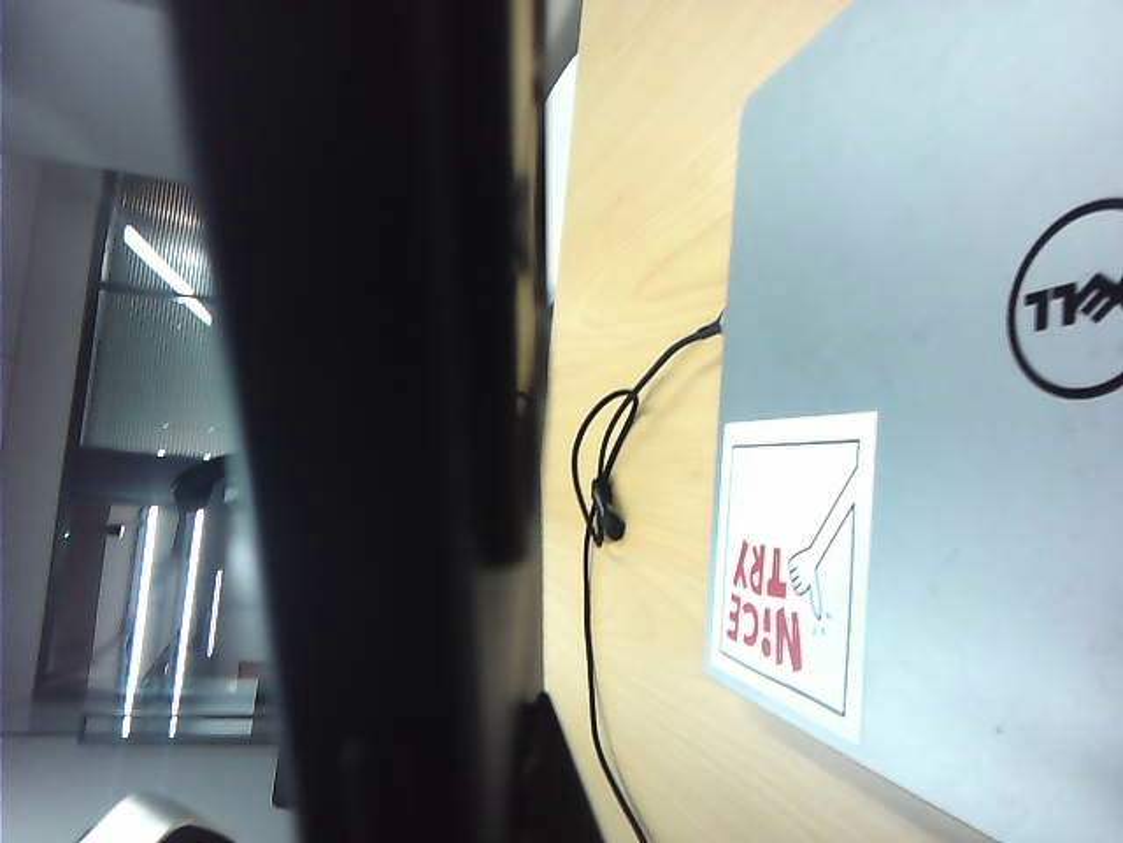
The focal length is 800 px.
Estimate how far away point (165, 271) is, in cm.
446.2
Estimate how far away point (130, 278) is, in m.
4.410
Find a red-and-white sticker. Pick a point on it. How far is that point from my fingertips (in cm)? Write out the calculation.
Where the fingertips would meet: at (496, 729), depth ~ 9.6 cm
Red-and-white sticker: at (797, 475), depth ~ 25.5 cm
Ahead = object depth - fingertip depth = 25.5 - 9.6 = 15.9 cm
Right of the fingertips ~ 8.1 cm
Down from the fingertips ~ -1.9 cm
Total distance = sqrt(ahead**2 + right**2 + down**2) = sqrt(15.9**2 + 8.1**2 + (-1.9)**2) = 17.9 cm
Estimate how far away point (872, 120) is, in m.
0.236
